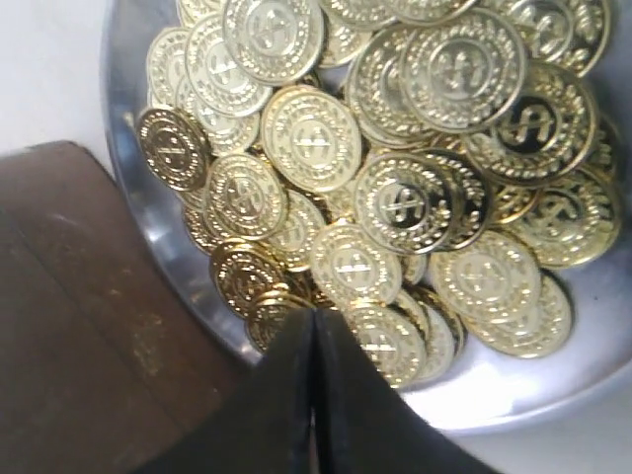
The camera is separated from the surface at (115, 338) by 181 mm.
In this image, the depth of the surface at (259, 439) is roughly 65 mm.
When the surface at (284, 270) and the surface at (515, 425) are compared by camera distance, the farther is the surface at (284, 270).
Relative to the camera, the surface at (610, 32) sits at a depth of 122 mm.
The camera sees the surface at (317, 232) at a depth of 176 mm.
